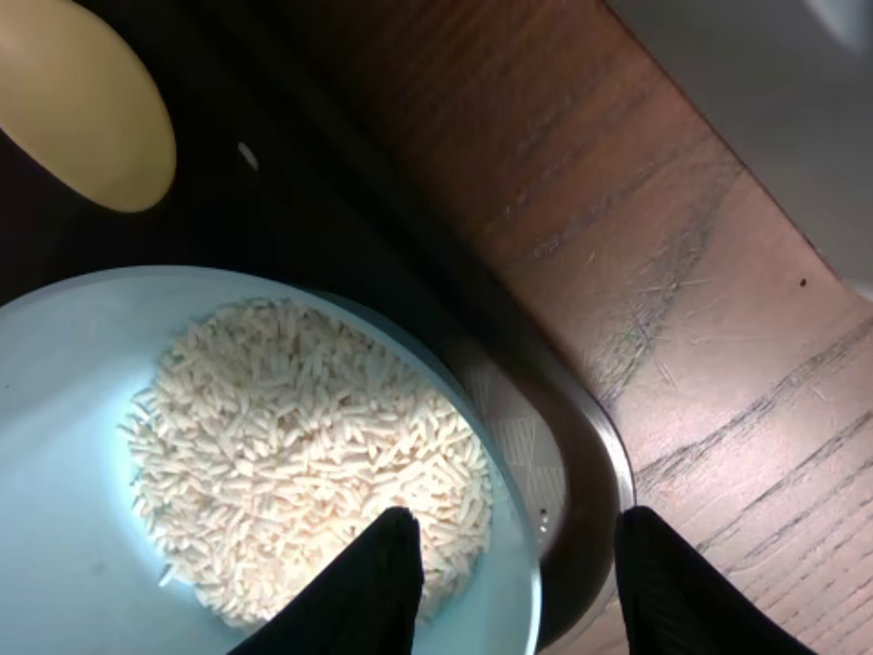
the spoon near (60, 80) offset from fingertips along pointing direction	6.1 centimetres
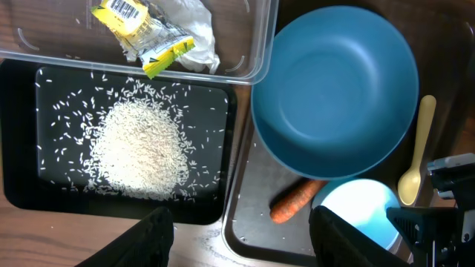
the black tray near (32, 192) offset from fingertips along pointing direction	18.1 centimetres
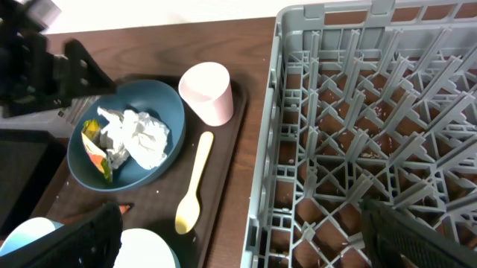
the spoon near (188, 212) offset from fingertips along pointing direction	19.1 centimetres
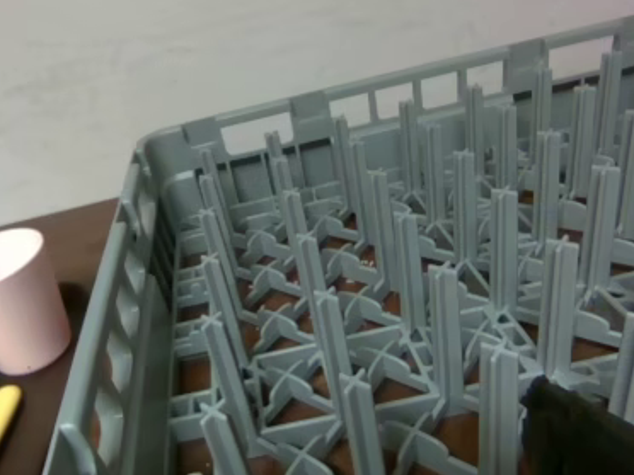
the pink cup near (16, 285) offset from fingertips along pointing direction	23.0 centimetres
